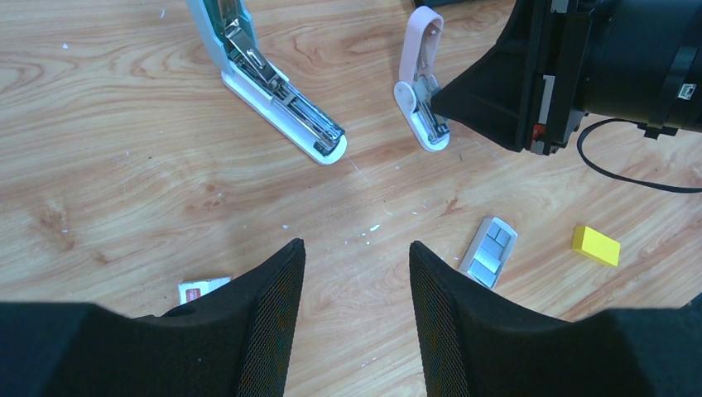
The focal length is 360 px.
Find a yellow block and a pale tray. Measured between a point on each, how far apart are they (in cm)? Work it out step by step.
Yellow block: pixel (596, 246), depth ≈ 34.8 cm
Pale tray: pixel (490, 250), depth ≈ 30.6 cm
Offset in the image plane ≈ 12.1 cm
Depth offset = 34.8 − 30.6 = 4.2 cm
Straight-line distance = √(offset in the image plane² + depth offset²) = √(12.1² + 4.2²) = 12.8 cm
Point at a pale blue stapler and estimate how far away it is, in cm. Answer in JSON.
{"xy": [281, 99], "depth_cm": 24.6}
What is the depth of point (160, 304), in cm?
23.0
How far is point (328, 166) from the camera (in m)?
0.28
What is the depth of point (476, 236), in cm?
31.1
